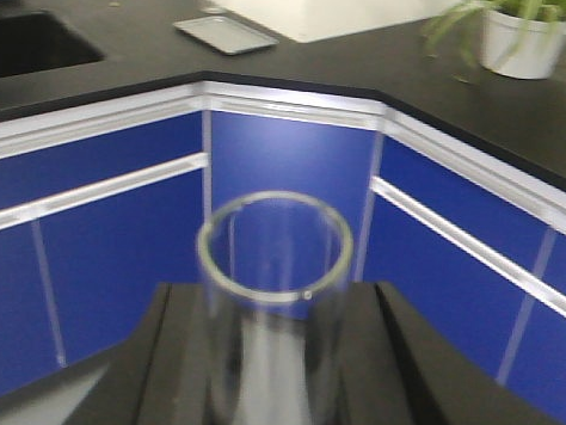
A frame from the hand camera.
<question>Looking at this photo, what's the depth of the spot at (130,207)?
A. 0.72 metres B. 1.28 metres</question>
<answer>B.</answer>
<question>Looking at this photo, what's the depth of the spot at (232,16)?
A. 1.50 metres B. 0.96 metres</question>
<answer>A.</answer>
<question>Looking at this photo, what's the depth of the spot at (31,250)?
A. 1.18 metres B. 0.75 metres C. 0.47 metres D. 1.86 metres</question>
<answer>A.</answer>
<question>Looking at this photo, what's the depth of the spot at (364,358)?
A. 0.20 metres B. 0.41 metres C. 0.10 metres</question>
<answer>C.</answer>
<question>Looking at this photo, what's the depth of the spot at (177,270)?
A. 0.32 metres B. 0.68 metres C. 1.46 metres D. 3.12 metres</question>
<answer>C.</answer>
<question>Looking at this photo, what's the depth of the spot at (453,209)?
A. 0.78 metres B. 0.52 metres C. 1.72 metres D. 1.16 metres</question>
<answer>D.</answer>
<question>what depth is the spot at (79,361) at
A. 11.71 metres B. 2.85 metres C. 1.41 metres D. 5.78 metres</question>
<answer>C.</answer>
